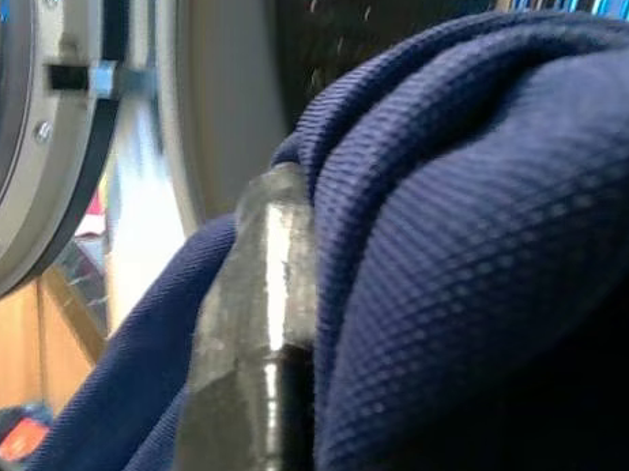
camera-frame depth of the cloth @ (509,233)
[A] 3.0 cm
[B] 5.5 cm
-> B
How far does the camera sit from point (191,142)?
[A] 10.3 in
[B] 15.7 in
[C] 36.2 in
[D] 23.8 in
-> A
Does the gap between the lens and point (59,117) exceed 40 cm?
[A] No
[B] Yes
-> A
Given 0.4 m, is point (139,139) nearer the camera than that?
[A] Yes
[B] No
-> A
